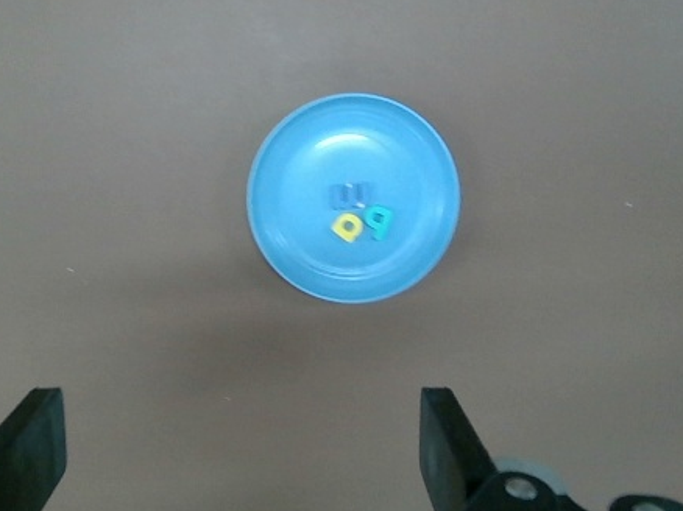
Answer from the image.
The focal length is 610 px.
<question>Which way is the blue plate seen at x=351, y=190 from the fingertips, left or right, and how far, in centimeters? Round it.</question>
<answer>8 cm to the right or so.</answer>
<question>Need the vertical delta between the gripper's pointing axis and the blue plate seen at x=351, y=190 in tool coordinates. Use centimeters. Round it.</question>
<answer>Should be 1 cm up.</answer>
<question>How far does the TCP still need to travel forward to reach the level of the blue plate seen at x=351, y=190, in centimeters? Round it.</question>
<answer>Approximately 42 cm.</answer>
